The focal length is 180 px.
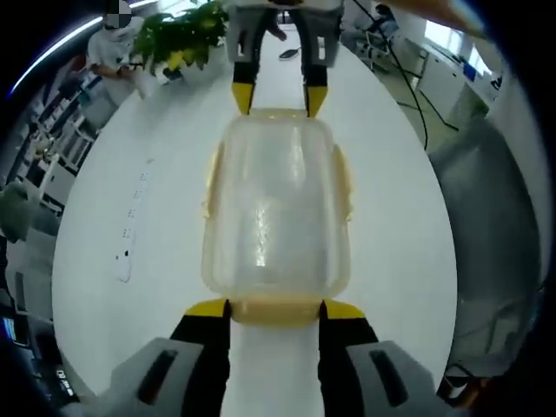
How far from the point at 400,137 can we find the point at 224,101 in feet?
1.34

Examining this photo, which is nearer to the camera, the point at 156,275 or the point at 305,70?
the point at 305,70

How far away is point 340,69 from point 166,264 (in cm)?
67.4

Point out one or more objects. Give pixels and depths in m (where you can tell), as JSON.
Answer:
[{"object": "potted plant", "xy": [178, 35]}, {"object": "white power strip", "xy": [130, 234], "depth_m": 0.265}, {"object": "clear plastic food container", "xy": [277, 208]}, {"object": "white round table", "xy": [130, 174], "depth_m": 0.329}]

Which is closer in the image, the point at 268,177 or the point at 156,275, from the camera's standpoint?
the point at 268,177

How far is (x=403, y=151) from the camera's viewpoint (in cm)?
26.8

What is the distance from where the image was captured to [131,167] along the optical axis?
338mm

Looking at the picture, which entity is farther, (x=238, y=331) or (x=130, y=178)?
(x=130, y=178)

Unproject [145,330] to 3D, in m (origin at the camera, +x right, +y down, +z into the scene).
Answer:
(-0.210, 0.187, 0.197)

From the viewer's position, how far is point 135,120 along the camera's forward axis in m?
0.45

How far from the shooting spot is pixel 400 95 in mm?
1544

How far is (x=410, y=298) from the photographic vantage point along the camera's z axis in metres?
0.18

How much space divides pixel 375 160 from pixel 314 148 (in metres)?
0.14

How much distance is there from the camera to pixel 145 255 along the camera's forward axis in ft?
0.81

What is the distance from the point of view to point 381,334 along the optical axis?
16.9 centimetres

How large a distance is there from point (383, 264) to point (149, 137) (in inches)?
22.48

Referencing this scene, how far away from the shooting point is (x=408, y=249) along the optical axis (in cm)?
20.6

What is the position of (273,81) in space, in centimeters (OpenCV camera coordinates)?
(-0.5, -35.9, 39.5)
